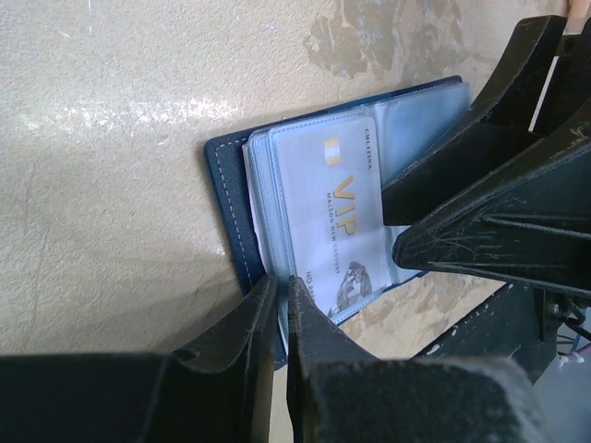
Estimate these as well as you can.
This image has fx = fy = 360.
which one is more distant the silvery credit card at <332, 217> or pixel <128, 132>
the silvery credit card at <332, 217>

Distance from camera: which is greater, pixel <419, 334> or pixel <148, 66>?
pixel <419, 334>

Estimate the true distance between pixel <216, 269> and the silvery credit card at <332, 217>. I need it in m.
0.053 m

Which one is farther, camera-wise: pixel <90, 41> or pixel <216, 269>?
pixel <216, 269>

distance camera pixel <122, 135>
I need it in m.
0.113 m

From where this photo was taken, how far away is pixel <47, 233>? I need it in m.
0.104 m

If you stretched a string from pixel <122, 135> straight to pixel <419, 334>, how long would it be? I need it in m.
0.204 m

